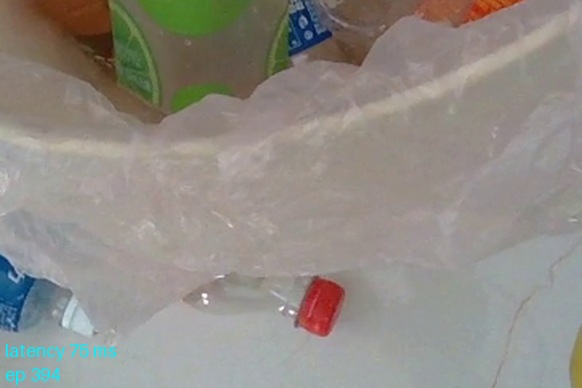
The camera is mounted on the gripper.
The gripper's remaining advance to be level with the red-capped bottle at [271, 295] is 23.0 centimetres.
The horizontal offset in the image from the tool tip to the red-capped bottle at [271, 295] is 0.9 centimetres to the right.
